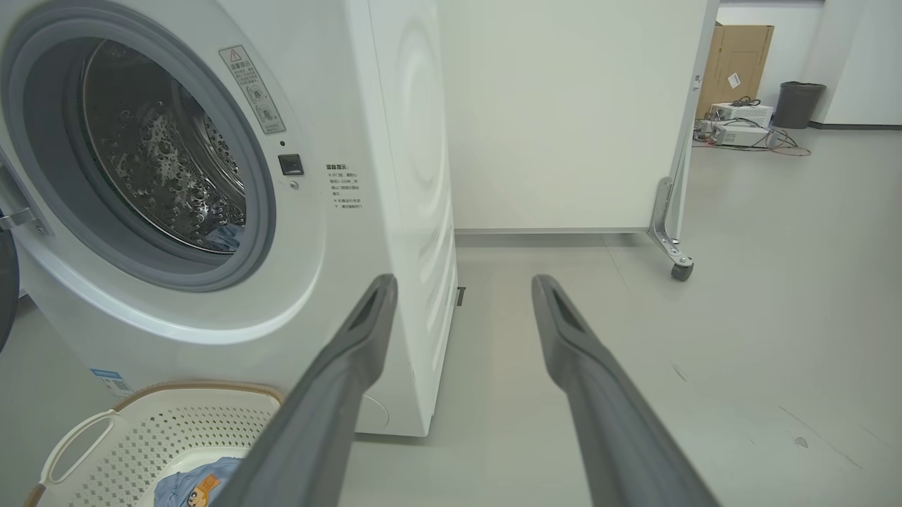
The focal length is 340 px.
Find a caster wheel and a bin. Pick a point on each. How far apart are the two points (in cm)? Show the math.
Caster wheel: pixel (681, 272), depth ≈ 89.2 cm
Bin: pixel (800, 94), depth ≈ 201.3 cm
Offset in the image plane ≈ 188.9 cm
Depth offset = 201.3 - 89.2 = 112.1 cm
Total distance = √(offset in the image plane² + depth offset²) = √(188.9² + 112.1²) = 219.7 cm
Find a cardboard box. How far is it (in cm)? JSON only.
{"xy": [740, 41], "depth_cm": 222.4}
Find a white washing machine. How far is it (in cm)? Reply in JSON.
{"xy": [292, 145], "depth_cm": 34.4}
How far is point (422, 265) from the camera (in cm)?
51.0
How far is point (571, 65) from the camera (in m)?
0.819
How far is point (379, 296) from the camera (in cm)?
9.4
